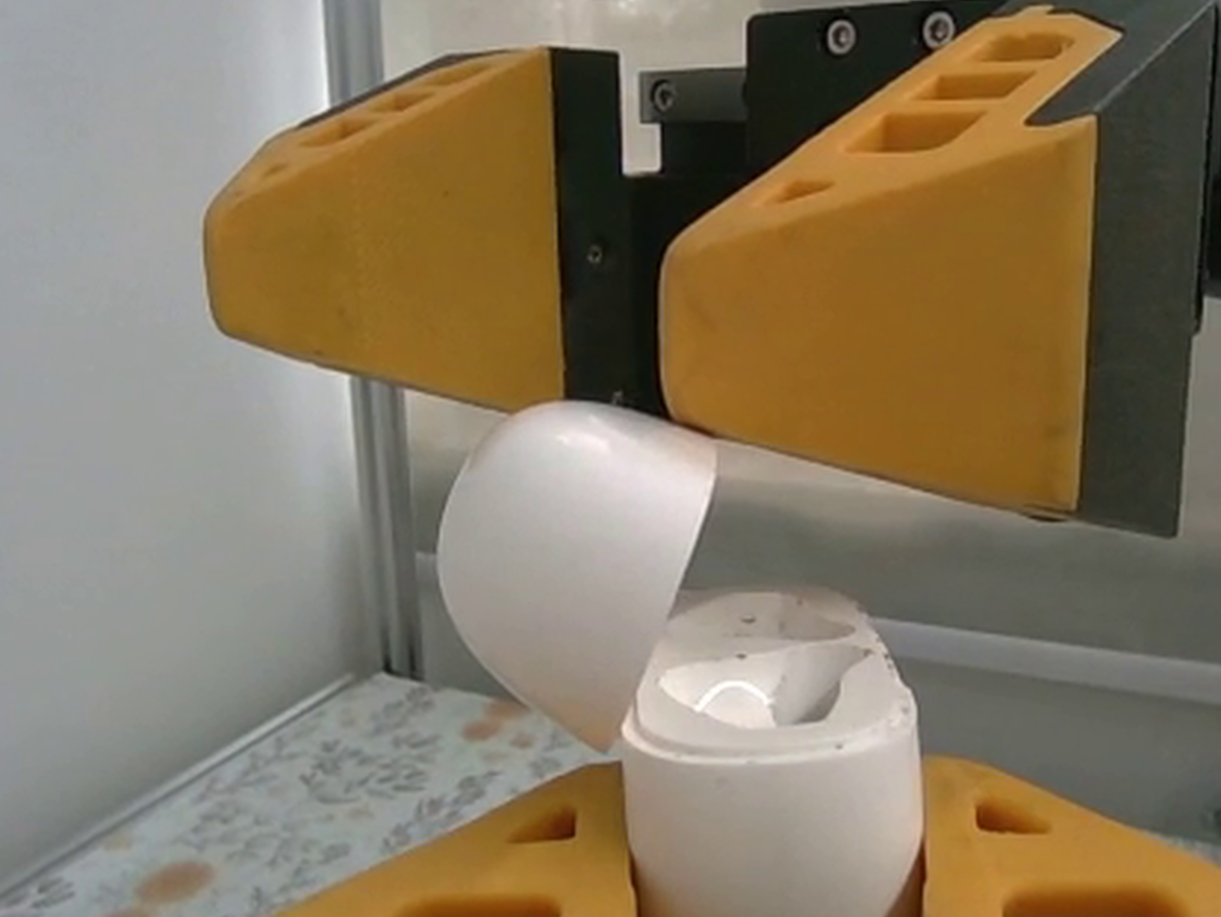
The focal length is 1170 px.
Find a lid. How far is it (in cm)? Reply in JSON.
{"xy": [576, 508], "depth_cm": 8.2}
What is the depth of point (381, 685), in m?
0.91
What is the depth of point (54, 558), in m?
0.73
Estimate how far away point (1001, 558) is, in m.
0.84
